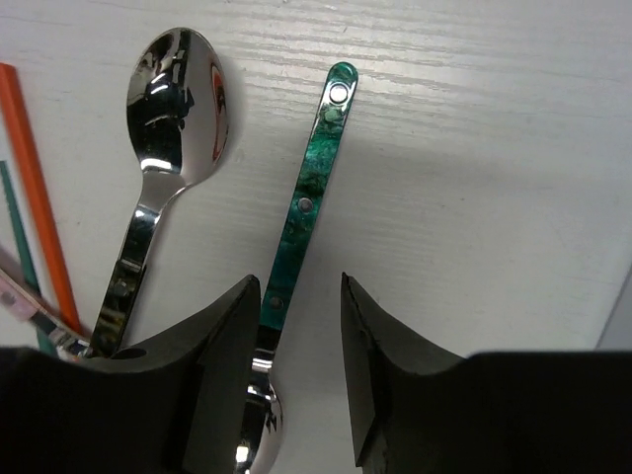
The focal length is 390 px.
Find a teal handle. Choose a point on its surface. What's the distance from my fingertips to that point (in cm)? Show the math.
Where the fingertips would meet: at (299, 286), depth ≈ 14.9 cm
Teal handle: at (337, 99), depth ≈ 15.2 cm
Forward = object depth − fingertip depth = 15.2 − 14.9 = 0.3 cm
Right of the fingertips ≈ 1.5 cm
Down from the fingertips ≈ -7.3 cm
Distance = √(forward² + right² + down²) = √(0.3² + 1.5² + (-7.3)²) = 7.5 cm
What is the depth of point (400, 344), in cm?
8.3
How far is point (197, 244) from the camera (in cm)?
17.9
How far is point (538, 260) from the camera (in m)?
0.173
